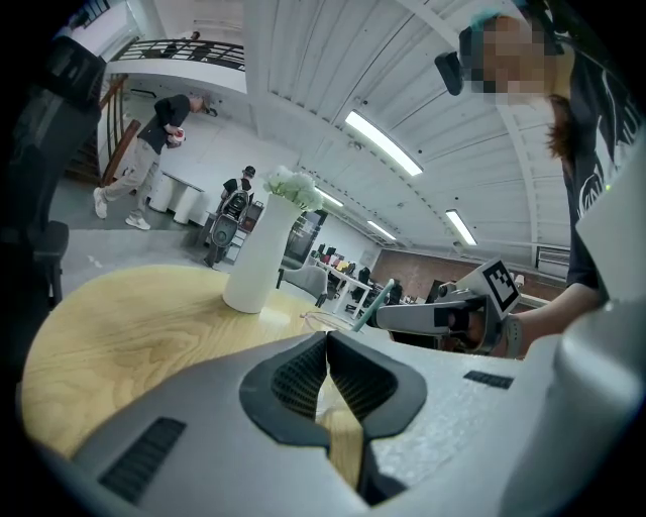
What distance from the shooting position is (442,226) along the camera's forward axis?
322.2 cm

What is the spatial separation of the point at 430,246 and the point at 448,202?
247.8cm

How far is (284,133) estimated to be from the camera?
273.9 cm

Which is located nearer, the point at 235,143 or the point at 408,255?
the point at 235,143

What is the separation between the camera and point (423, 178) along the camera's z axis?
2.303 meters

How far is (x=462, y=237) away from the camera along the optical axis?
3.162m

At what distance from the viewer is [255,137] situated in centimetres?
287.1

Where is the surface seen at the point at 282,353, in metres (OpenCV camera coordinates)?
(-0.023, 0.054, 0.074)

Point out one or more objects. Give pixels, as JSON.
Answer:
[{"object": "straw", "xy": [370, 307]}]

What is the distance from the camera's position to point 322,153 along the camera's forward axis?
303.2 centimetres

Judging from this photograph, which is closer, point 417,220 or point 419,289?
point 417,220

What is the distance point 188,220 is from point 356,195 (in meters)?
4.213

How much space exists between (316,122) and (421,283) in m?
5.050

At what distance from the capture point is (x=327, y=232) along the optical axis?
4.583 metres

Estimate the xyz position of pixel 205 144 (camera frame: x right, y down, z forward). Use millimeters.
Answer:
(-2710, -2560, 2470)

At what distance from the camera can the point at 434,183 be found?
225.7 cm

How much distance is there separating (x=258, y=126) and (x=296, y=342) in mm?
3845

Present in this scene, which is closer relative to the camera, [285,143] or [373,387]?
[373,387]
